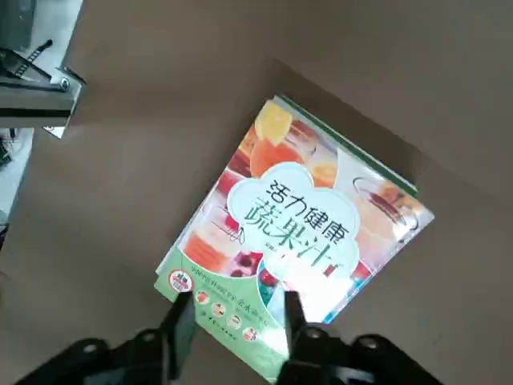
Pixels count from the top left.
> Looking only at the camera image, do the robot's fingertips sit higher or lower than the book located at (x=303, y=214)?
lower
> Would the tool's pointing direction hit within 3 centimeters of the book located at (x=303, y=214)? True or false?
false
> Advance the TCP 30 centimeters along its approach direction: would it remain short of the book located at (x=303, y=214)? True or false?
false
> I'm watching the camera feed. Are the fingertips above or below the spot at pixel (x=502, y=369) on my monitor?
above
